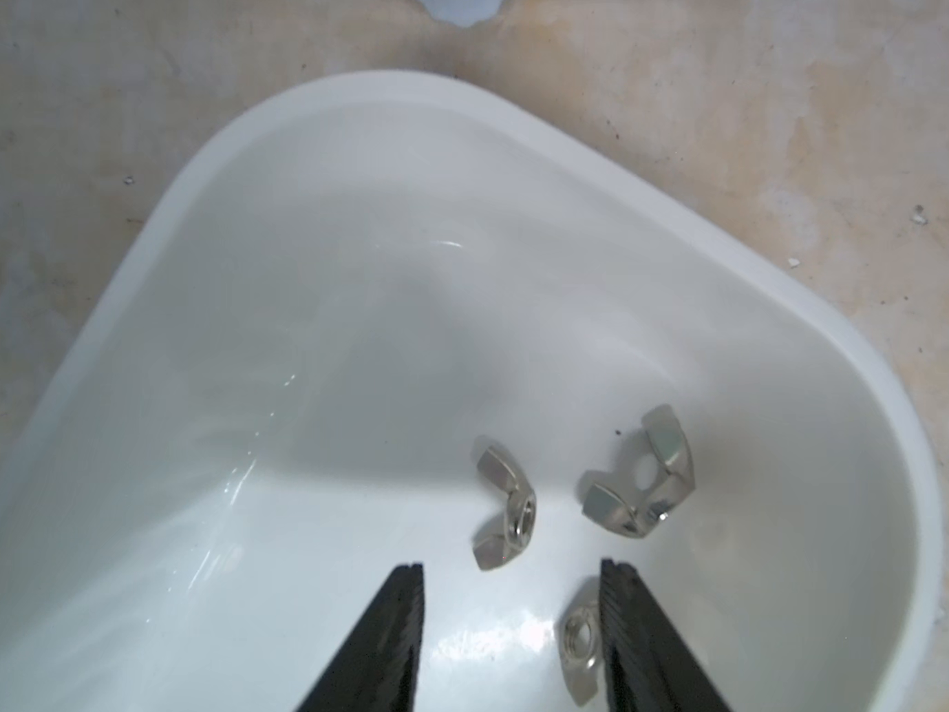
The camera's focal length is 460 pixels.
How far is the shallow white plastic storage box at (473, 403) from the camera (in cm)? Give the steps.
Physical span ≈ 16.2 cm
Opposite edges: (40, 403), (910, 403)
Apparent span = 910 - 40 = 870 px
Distance = focal length × physical span / apparent span = 460 × 16.2 / 870 = 8.6 cm
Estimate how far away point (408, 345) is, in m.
0.148
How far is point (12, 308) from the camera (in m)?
0.149
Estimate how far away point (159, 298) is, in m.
0.091
